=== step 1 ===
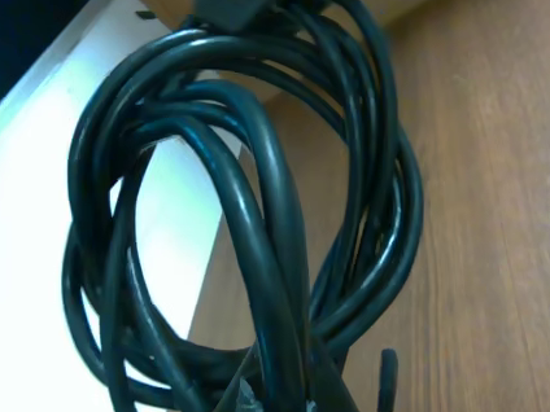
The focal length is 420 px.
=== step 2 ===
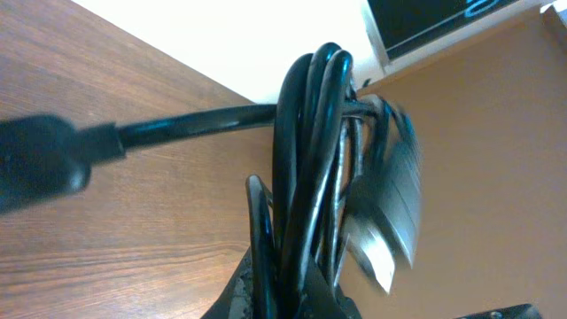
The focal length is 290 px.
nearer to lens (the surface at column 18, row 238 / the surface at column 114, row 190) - the surface at column 18, row 238
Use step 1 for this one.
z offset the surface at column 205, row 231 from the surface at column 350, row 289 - 65.5cm
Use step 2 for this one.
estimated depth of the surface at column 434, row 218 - 80.4cm
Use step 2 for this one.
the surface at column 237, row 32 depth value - 59.7cm
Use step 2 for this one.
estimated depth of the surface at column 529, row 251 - 69.0cm
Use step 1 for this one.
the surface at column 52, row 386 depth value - 52.2cm
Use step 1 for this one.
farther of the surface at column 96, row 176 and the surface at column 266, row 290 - the surface at column 96, row 176
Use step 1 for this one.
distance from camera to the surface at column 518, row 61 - 51.9cm
